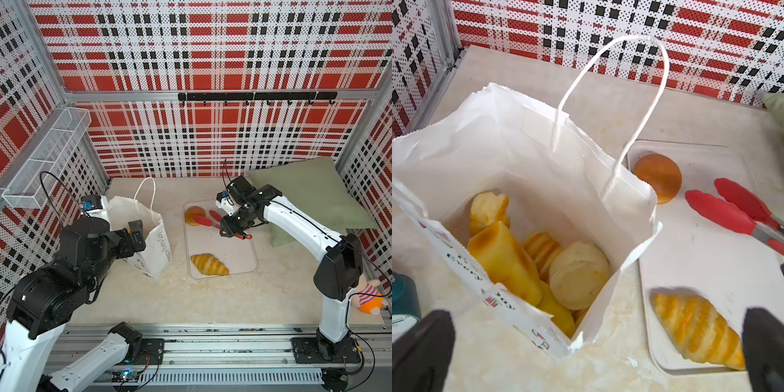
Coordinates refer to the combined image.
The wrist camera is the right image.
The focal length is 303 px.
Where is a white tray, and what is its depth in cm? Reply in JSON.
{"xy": [697, 260], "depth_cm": 52.1}
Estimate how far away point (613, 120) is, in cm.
66.4
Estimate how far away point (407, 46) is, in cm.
57.1
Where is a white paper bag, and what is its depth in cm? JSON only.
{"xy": [533, 147], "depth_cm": 34.4}
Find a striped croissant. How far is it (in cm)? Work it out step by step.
Location: (697, 328)
Edges: (677, 350), (719, 314)
Size in the image = √((719 − 677)² + (350 − 314)²) = 55 px
Real size ≈ 7.7 cm
Depth = focal length × real size ÷ size in the image = 303 × 7.7 ÷ 55 = 42.4 cm
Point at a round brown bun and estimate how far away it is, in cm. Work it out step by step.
Location: (657, 176)
Edges: (644, 155), (676, 194)
Size in the image = √((676 − 644)² + (194 − 155)²) = 50 px
Real size ≈ 8.8 cm
Depth = focal length × real size ÷ size in the image = 303 × 8.8 ÷ 50 = 53.3 cm
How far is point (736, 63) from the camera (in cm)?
72.5
